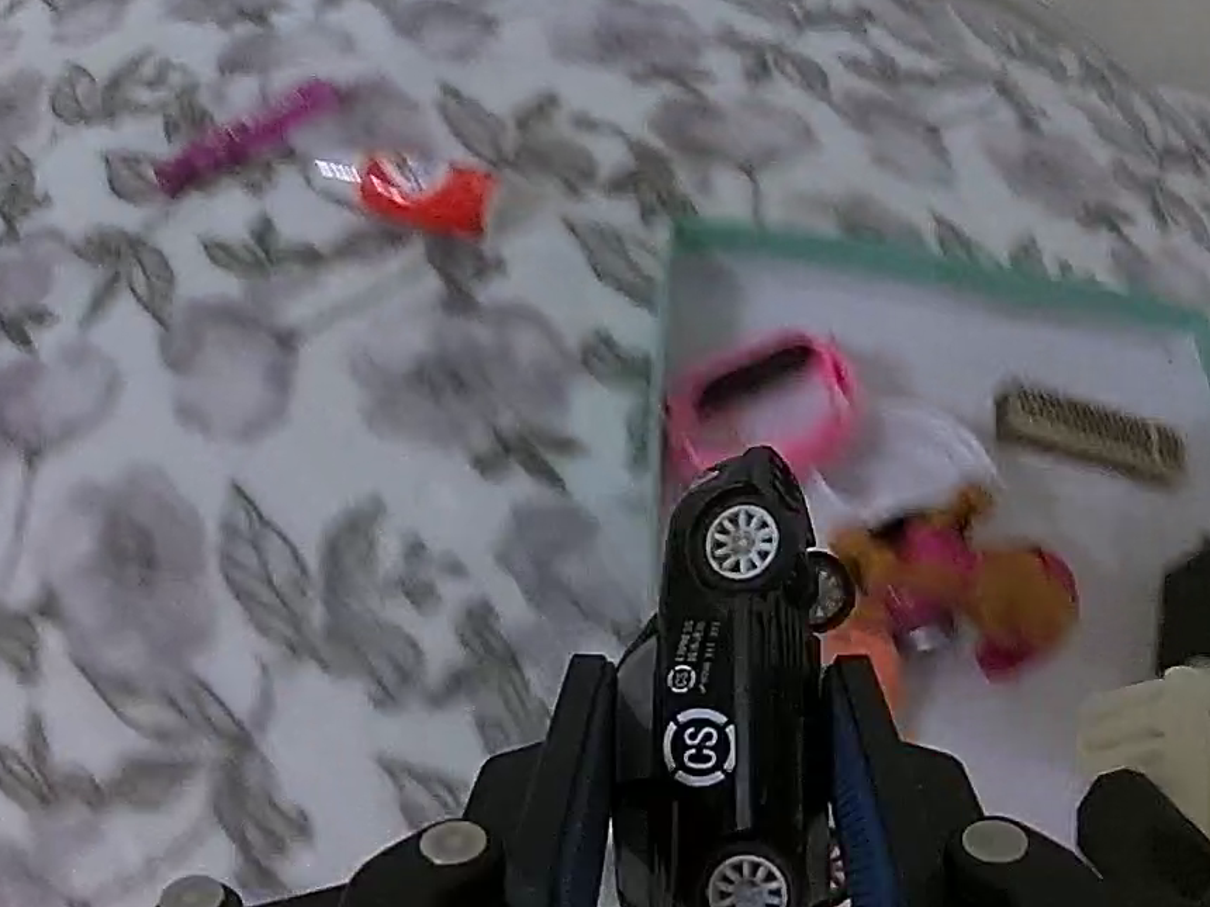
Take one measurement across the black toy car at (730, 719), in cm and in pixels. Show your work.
Actual size ≈ 2.7 cm
Edges: (623, 714), (826, 724)
Size in pixels = sqrt((826 - 623)^2 + (724 - 714)^2) = 203 px
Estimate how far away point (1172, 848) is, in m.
0.111
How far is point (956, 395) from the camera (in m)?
0.304
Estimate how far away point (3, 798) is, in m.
0.180
